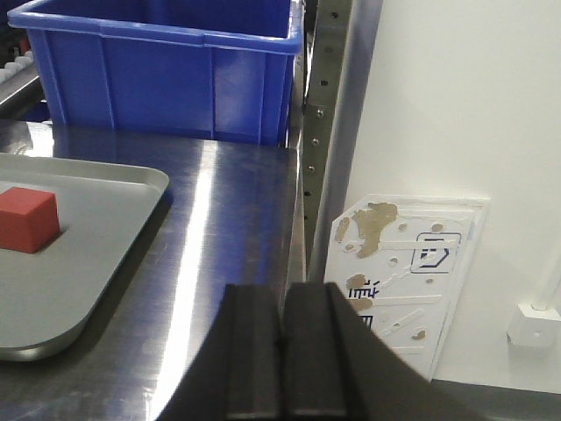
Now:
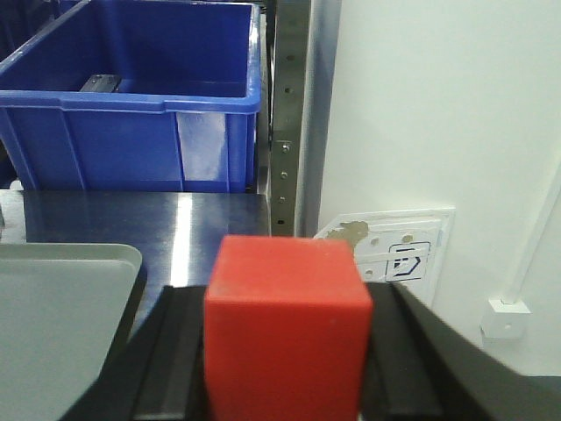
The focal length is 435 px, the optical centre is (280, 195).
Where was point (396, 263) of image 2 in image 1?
[423, 253]
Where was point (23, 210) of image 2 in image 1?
[51, 138]
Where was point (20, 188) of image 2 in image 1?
[50, 123]
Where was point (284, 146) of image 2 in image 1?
[318, 111]
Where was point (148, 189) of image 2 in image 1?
[178, 135]
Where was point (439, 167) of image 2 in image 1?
[478, 152]
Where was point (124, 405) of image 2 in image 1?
on the gripper
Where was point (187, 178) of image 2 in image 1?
[218, 127]
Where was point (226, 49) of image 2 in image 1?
[265, 21]
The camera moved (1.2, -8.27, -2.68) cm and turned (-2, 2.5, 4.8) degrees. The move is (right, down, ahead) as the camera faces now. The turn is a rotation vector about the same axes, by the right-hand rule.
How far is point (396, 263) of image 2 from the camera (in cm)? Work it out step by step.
In image 1: (423, 253)
Lens distortion: small
With the camera's turn undone = (423, 253) rotated by (2, -2.5, -4.8) degrees = (405, 226)
Shift in y = 226 - 263 = -37 px
Pixels from centre = 226 - 195 = 31 px
Depth = (focal length * move down - pixels from centre * move ahead) / shift = (435 * (-8.27) - 31 * (-2.68)) / (-37) = (-3597.45 - (-83.08)) / (-37) = -3514.37 / (-37) = 95.0 cm
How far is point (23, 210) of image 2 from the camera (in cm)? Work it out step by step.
In image 1: (51, 138)
Lens distortion: small
With the camera's turn undone = (51, 138) rotated by (2, -2.5, -4.8) degrees = (20, 142)
Shift in y = 142 - 210 = -68 px
Pixels from centre = 142 - 195 = -53 px
Depth = (focal length * move down - pixels from centre * move ahead) / shift = (435 * (-8.27) - (-53) * (-2.68)) / (-68) = (-3597.45 - 142.04) / (-68) = -3739.49 / (-68) = 55.0 cm
